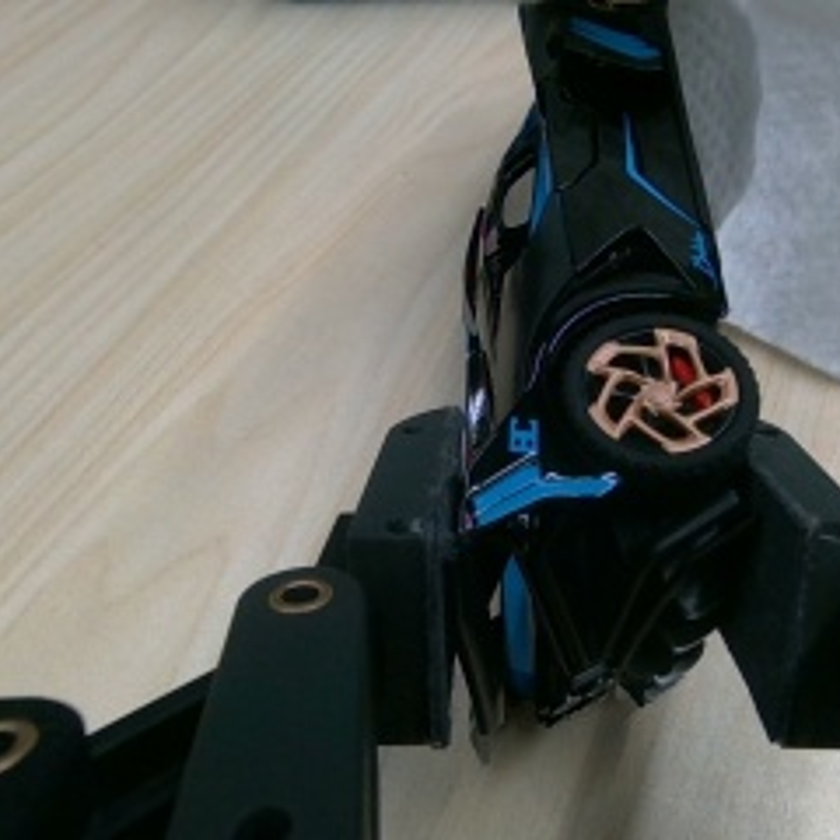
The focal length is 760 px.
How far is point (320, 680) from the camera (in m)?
0.058
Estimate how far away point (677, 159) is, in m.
0.090
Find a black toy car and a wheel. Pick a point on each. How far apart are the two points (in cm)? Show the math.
Black toy car: pixel (610, 411), depth ≈ 7.4 cm
Wheel: pixel (659, 400), depth ≈ 7.2 cm
Offset in the image plane ≈ 0.5 cm
Depth offset = 7.4 - 7.2 = 0.2 cm
Straight-line distance = sqrt(offset in the image plane^2 + depth offset^2) = sqrt(0.5^2 + 0.2^2) = 0.5 cm
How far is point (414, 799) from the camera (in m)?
0.120
